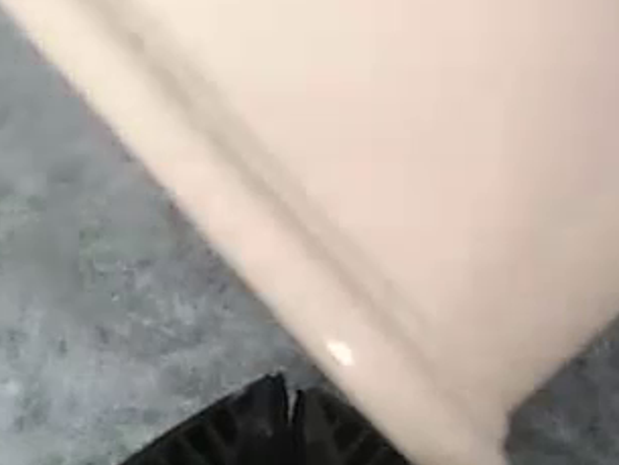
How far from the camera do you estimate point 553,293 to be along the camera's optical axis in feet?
0.366

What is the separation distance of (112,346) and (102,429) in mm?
12

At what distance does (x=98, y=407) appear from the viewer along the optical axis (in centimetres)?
13.9

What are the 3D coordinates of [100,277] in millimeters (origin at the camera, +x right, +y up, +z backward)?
(-32, -7, -143)

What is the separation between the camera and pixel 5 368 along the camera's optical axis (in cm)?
14.2

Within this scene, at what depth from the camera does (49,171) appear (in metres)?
0.148

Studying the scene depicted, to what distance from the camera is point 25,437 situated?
14.0cm

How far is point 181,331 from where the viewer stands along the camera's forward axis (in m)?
0.140

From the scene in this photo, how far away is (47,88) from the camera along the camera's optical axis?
0.494 ft

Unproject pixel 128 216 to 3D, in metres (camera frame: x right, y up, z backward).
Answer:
(-0.029, 0.003, -0.146)

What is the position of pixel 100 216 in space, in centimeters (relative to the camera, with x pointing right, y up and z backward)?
(-3.3, 0.3, -14.7)

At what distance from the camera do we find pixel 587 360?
135 millimetres

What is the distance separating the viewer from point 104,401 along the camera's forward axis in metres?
0.139
